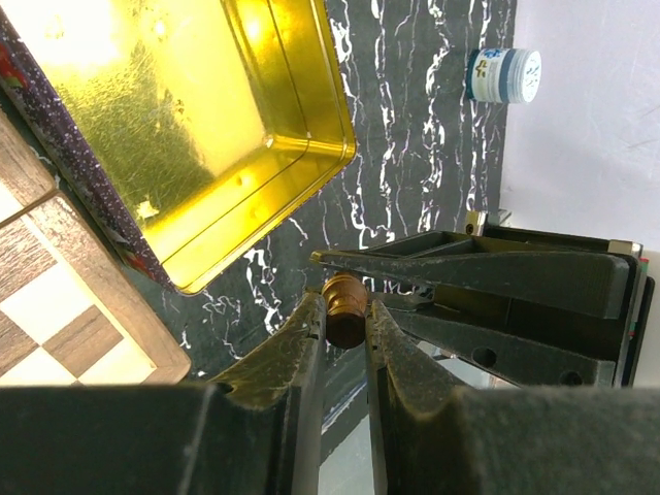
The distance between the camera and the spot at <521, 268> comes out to 17.1 cm.
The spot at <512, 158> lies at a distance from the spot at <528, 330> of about 62.4 cm.
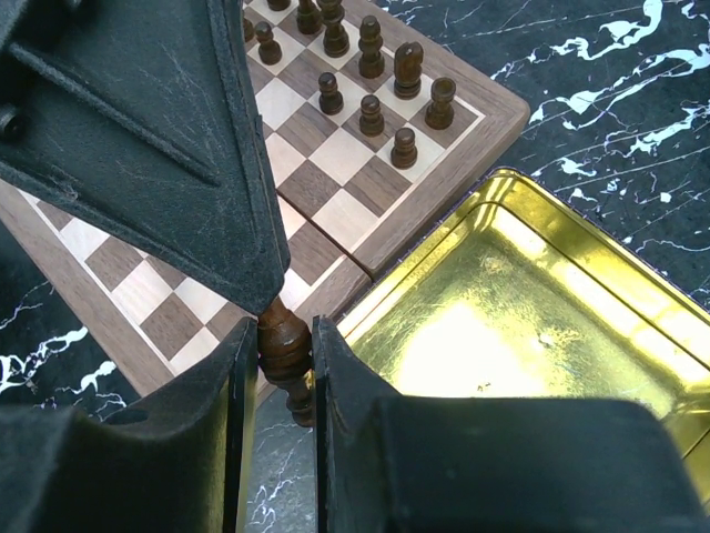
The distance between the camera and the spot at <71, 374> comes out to 30.2 cm.
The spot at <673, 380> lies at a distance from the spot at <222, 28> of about 28.5 cm.
